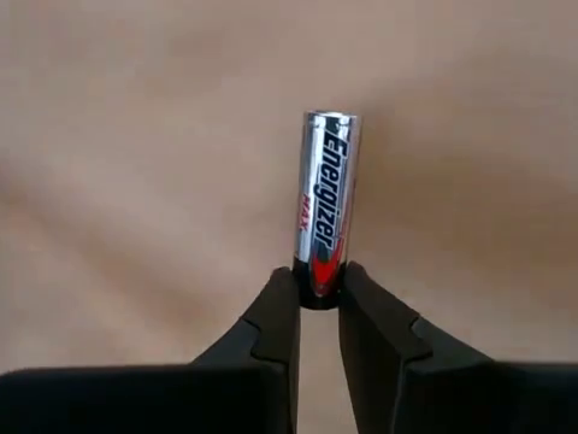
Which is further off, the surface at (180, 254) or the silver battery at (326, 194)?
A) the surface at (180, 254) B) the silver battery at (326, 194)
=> A
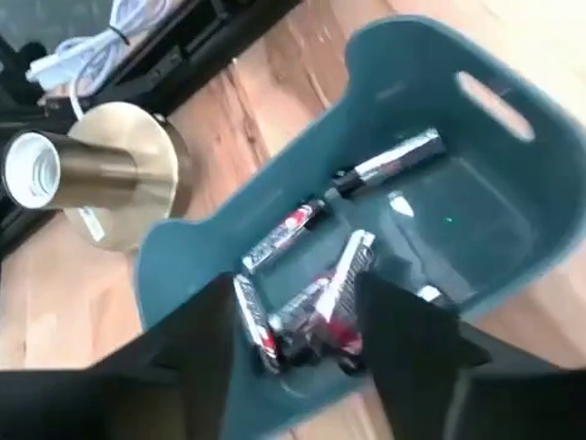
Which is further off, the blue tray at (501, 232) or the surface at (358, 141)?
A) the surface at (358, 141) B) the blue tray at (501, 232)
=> A
